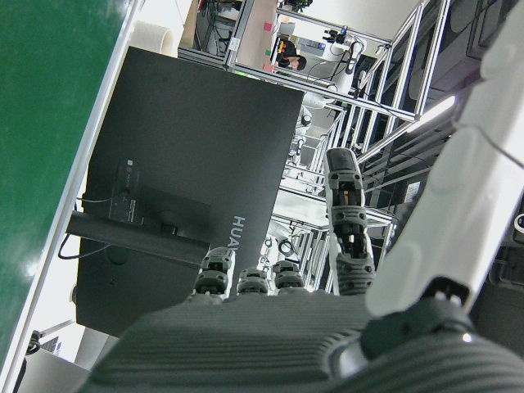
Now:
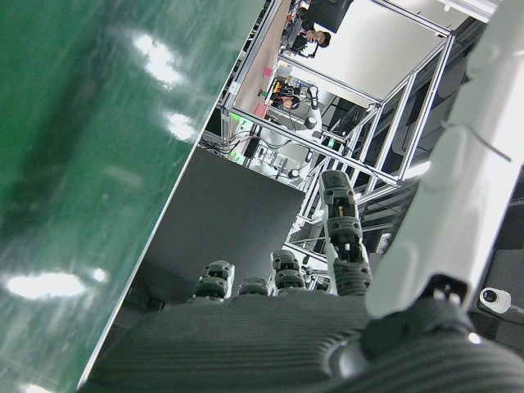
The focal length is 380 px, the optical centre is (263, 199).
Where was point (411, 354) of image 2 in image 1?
on the gripper
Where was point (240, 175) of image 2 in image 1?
[233, 83]
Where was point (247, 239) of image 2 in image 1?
[251, 150]
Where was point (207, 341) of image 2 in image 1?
on the gripper
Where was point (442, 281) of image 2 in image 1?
on the gripper
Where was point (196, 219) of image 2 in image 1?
[196, 137]
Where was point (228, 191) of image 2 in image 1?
[223, 102]
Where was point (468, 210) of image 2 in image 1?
moved
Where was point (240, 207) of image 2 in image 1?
[238, 117]
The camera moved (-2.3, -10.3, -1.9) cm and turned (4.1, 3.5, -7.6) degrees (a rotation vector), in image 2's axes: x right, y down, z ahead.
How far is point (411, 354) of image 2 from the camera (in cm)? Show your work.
Match in image 1: it moves with the camera, so can't triangulate
Depth by eye ≈ 6.8 cm
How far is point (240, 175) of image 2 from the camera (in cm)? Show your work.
Match in image 1: (233, 83)
Lens distortion: small
With the camera's turn undone = (233, 83) rotated by (-4.1, -3.5, 7.6) degrees = (224, 107)
Parallax in y = 107 − 175 = -68 px
Pixels from centre = 107 − 199 = -92 px
Depth = (focal length × move down − pixels from centre × move ahead) / parallax = (380 × (-10.3) − (-92) × (-1.9)) / (-68) = (-3914 − 174.8) / (-68) = -4088.8 / (-68) = 60.1 cm
